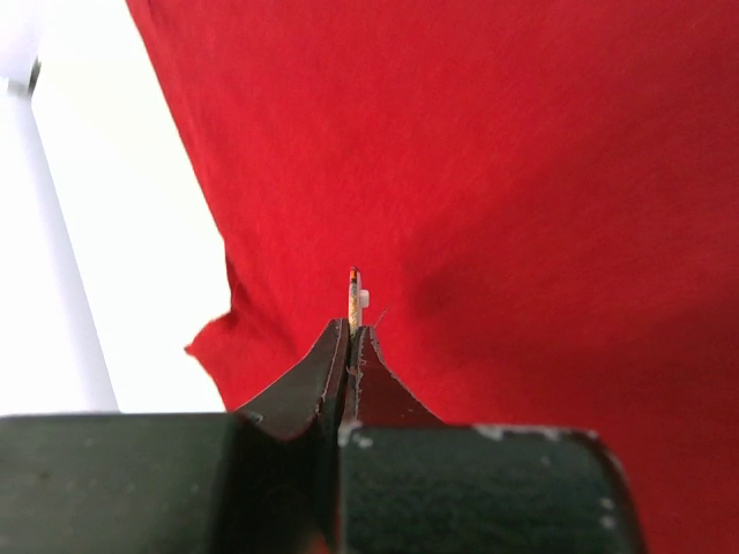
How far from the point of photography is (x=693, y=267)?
0.137m

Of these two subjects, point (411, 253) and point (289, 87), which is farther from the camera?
point (289, 87)

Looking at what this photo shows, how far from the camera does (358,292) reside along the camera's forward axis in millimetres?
154

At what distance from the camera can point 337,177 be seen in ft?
0.749

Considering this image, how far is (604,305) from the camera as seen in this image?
0.154 meters

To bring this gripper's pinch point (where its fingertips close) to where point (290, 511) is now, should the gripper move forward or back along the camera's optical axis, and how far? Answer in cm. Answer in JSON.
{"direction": "back", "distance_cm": 9.3}

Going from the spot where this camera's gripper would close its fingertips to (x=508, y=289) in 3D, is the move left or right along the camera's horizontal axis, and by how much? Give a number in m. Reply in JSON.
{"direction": "right", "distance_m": 0.060}

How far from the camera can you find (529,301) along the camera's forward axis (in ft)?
0.559

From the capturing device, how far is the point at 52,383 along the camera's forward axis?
0.427 m

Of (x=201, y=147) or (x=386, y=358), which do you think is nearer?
(x=386, y=358)

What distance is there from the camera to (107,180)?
16.03 inches

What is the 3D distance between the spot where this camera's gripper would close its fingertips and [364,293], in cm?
1.7

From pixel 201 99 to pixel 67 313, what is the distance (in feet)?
0.986

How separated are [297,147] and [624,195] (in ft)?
0.535

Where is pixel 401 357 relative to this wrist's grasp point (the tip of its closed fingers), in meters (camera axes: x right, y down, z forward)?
(0.021, 0.017, 0.060)

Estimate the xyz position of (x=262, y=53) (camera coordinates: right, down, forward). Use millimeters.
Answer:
(-60, -132, 260)

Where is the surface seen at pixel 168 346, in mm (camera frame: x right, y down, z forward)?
(-155, 50, 352)

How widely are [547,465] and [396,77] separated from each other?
0.200 metres

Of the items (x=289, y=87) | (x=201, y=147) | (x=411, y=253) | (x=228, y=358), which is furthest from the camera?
(x=201, y=147)

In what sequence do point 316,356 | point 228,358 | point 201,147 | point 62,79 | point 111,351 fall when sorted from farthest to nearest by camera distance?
1. point 62,79
2. point 111,351
3. point 201,147
4. point 228,358
5. point 316,356

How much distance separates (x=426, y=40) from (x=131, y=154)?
288 millimetres

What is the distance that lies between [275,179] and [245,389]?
12.9 cm

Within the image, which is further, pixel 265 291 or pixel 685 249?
pixel 265 291

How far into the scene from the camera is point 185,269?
32.9 centimetres

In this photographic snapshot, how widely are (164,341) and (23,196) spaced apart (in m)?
0.294

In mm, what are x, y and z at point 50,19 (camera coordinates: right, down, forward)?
(-338, -281, 480)

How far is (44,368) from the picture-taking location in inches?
16.86
